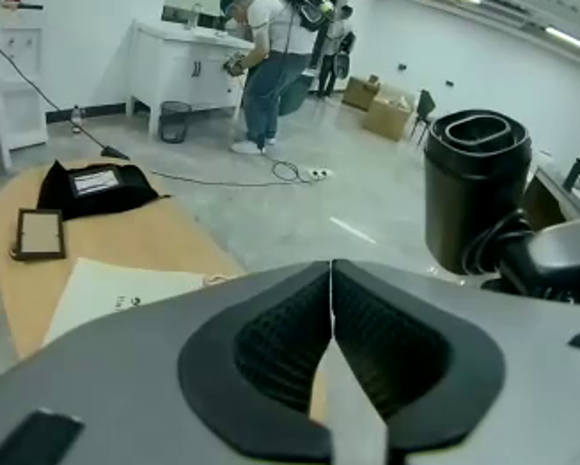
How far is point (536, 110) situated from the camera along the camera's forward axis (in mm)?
3258

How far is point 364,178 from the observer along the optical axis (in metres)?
2.25

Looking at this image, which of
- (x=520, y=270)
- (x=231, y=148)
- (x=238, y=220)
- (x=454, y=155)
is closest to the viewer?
(x=520, y=270)

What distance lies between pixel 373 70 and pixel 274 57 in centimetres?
367.5

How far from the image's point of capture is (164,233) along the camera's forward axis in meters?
0.71

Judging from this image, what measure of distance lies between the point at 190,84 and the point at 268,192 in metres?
1.09

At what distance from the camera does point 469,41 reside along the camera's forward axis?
3181mm

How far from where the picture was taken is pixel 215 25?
219.7cm

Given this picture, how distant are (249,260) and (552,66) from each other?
5727mm

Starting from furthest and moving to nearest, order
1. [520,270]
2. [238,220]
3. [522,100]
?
[522,100]
[238,220]
[520,270]

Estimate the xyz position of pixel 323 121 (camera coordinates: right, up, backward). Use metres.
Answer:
(0.419, 1.413, -3.219)

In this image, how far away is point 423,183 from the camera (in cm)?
245.8

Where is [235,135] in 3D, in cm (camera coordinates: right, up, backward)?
(-50.4, 82.2, -224.5)

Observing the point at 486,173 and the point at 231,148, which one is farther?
the point at 231,148

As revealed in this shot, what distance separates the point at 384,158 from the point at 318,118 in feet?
3.70

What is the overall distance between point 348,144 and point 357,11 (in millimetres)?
2999

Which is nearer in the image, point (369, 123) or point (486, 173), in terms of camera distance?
point (486, 173)

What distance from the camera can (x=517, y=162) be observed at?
14.2cm

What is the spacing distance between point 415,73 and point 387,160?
2.70m

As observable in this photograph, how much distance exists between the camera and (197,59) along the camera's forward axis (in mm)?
1726

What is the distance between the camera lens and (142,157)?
1.66m

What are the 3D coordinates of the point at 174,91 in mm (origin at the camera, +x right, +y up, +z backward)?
(-909, 992, -1767)

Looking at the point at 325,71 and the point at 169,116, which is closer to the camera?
the point at 169,116
